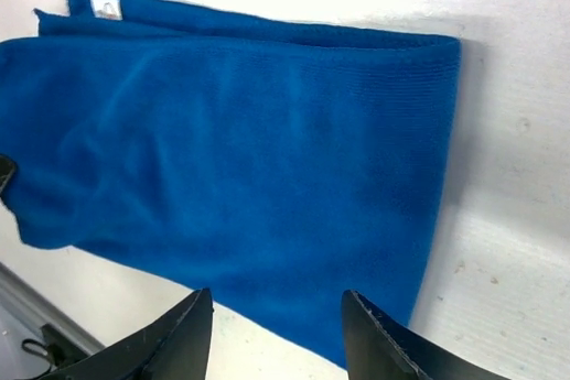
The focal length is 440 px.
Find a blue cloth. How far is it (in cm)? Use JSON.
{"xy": [253, 158], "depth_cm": 22.4}
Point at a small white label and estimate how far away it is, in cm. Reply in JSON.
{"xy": [106, 8], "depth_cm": 26.0}
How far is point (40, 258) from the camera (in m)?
0.515
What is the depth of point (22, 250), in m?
0.540
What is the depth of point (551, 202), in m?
0.161
